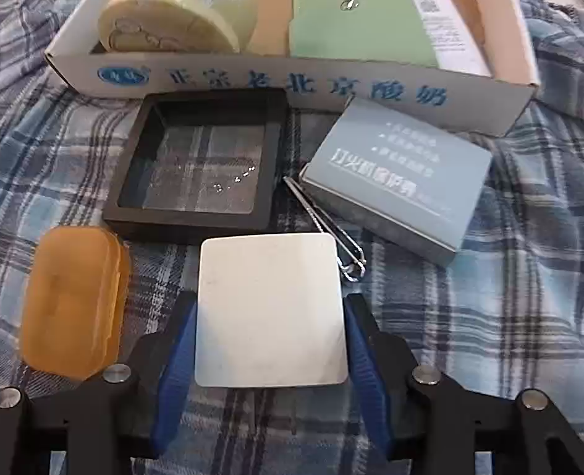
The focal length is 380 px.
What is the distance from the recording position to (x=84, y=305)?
0.127 m

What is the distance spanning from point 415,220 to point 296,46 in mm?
111

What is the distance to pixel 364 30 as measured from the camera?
0.161 meters

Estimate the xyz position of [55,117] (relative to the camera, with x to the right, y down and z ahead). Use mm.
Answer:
(-142, -70, 187)

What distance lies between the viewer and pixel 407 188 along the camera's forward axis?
0.430 feet

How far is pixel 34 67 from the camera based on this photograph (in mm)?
215

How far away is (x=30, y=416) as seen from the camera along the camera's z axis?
6.1cm

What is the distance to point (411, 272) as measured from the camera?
0.137m

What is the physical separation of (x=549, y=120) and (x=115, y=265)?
0.707 feet

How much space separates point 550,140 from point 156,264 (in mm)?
190

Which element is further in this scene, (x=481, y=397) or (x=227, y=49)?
(x=227, y=49)

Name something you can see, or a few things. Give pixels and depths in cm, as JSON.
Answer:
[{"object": "cardboard box", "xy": [299, 88], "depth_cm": 15.6}, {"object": "orange soap case", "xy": [73, 302], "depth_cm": 12.8}, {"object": "white tube", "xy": [432, 5], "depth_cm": 16.8}, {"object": "plaid cloth", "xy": [577, 255], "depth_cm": 12.7}, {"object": "grey box", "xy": [398, 181], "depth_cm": 13.2}, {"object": "green card", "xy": [358, 17], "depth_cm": 16.7}]

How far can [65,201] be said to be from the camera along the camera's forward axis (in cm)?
16.6

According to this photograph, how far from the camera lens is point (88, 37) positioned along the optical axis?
17.8 cm

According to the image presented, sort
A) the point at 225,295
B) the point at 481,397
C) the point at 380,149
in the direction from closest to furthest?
the point at 481,397 → the point at 225,295 → the point at 380,149

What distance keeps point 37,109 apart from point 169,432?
0.208m

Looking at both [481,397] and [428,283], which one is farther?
[428,283]

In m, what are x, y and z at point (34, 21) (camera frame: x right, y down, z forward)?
(-0.216, -0.178, 0.226)
